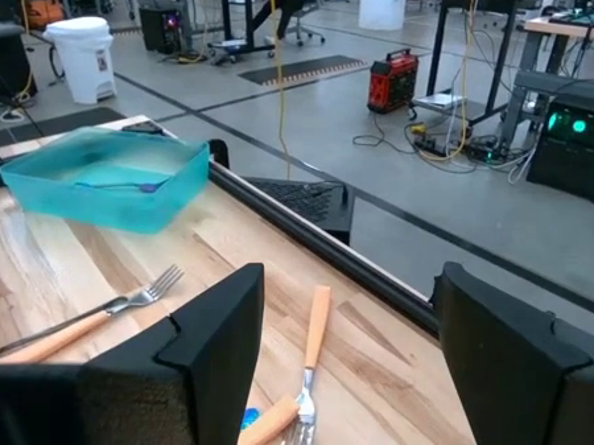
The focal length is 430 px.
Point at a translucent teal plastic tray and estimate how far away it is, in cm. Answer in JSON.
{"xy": [140, 160], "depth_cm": 72.7}
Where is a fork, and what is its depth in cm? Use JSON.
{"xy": [49, 345], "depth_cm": 42.0}
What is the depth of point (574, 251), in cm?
200.3
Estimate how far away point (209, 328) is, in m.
0.072
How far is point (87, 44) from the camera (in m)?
3.443
